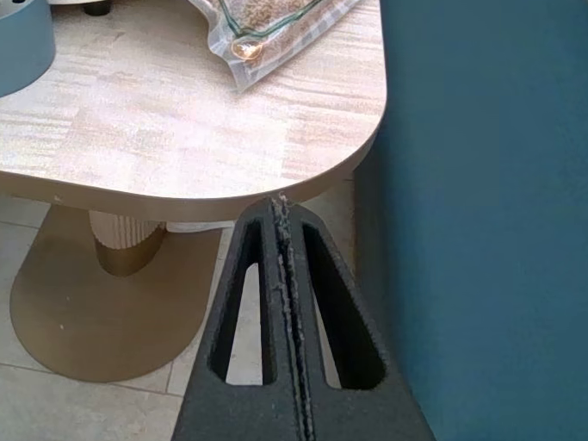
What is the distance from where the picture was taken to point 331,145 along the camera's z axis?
0.35 meters

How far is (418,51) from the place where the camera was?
1.03 metres

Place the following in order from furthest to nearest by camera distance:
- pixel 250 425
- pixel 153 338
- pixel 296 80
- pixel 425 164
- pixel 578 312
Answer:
pixel 153 338 > pixel 425 164 > pixel 578 312 > pixel 296 80 > pixel 250 425

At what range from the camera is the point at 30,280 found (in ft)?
3.26

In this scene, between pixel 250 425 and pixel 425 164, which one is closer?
pixel 250 425

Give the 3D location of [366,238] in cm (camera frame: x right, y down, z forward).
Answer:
(10.8, 2.9, 86.3)

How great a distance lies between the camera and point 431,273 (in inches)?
27.11

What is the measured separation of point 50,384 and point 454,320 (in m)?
0.66

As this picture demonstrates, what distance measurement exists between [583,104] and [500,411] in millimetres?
624

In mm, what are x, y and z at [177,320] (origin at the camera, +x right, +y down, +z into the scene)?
(-215, 186, 992)

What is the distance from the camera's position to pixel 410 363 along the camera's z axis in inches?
24.59

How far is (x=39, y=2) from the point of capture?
12.93 inches

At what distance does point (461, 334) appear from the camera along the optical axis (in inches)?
25.07

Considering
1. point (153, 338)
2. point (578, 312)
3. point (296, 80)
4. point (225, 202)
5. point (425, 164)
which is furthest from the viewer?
point (153, 338)

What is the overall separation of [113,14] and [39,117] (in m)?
0.13

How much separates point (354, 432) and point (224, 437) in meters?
0.02

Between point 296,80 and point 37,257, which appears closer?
point 296,80

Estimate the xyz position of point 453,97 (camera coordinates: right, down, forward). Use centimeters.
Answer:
(25.6, -19.9, 94.2)

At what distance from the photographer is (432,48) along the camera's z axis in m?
1.04

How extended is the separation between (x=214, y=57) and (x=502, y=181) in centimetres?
55.6

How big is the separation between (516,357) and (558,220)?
24.3 centimetres

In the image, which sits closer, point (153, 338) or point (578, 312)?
point (578, 312)

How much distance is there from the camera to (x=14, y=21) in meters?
0.31
